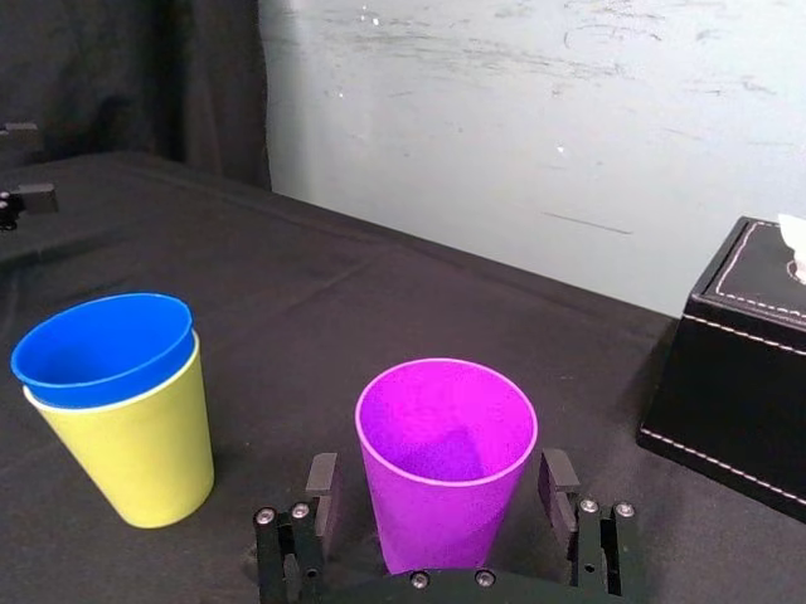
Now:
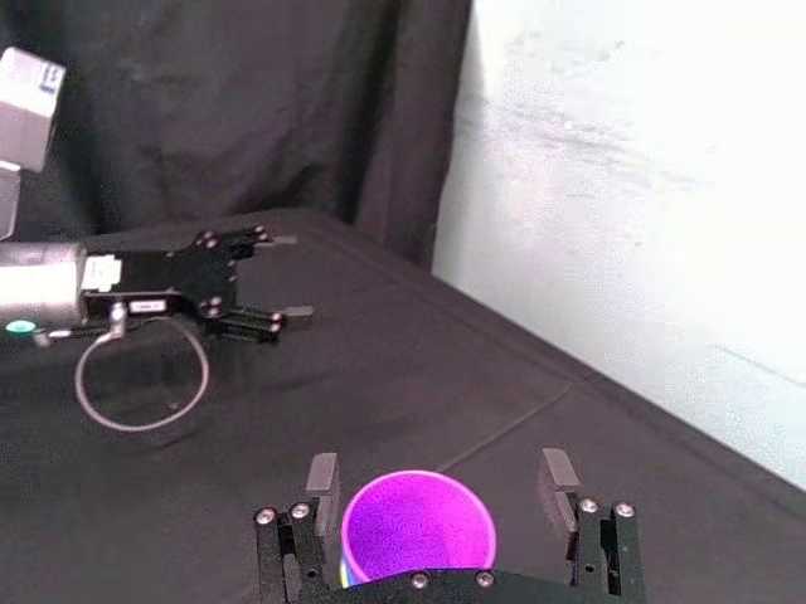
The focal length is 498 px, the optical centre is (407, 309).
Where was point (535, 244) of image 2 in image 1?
[373, 155]
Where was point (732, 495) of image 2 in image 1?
[528, 304]
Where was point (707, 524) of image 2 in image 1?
[501, 329]
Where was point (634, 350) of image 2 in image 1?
[478, 238]
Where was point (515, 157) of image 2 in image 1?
[336, 68]
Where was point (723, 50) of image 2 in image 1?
out of view
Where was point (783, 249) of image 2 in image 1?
[576, 103]
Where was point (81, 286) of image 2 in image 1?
out of view
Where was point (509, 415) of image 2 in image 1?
[318, 281]
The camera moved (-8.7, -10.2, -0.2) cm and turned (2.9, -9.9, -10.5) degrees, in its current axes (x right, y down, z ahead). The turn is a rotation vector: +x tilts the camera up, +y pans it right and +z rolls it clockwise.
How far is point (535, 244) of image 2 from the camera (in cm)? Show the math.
Same point in image 1: (373, 155)
Lens distortion: small
With the camera's turn undone = (373, 155) rotated by (-2.9, 9.9, 10.5) degrees = (485, 185)
Shift in y = 185 - 244 = -59 px
Pixels from centre = 185 - 309 = -124 px
Depth = (focal length · move down - pixels from centre · move ahead) / shift = (498 · (-10.2) - (-124) · (-0.2)) / (-59) = (-5079.6 - 24.8) / (-59) = -5104.4 / (-59) = 86.5 cm
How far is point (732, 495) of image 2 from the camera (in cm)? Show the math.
Same point in image 1: (528, 304)
Lens distortion: small
With the camera's turn undone = (528, 304) rotated by (-2.9, 9.9, 10.5) degrees = (620, 361)
Shift in y = 361 - 495 = -134 px
Pixels from centre = 361 - 309 = 52 px
Depth = (focal length · move down - pixels from centre · move ahead) / shift = (498 · (-10.2) - 52 · (-0.2)) / (-134) = (-5079.6 - (-10.4)) / (-134) = -5069.2 / (-134) = 37.8 cm
